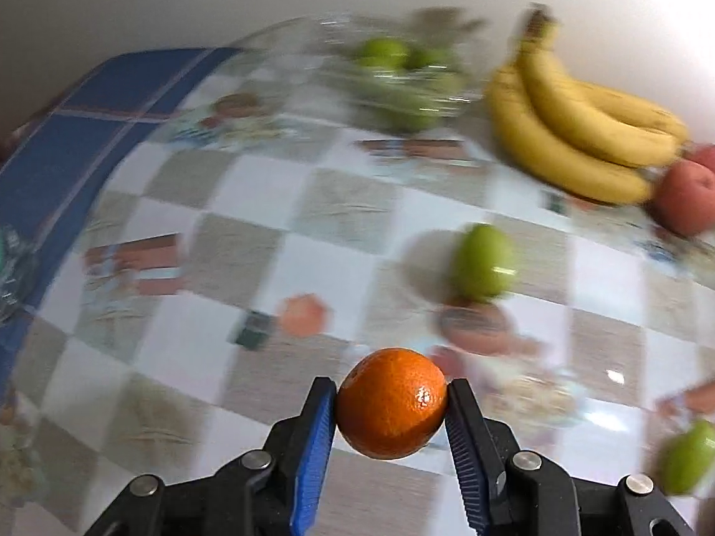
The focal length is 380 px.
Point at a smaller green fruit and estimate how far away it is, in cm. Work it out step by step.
Location: (485, 268)
Edge pixels: (484, 224), (484, 300)
Apparent span = 300 - 224 = 76 px
Actual span ≈ 4.7 cm
Depth = focal length * actual span / apparent span = 380 * 4.7 / 76 = 23.5 cm
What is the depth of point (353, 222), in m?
0.261
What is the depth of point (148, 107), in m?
0.328
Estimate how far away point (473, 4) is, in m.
0.308
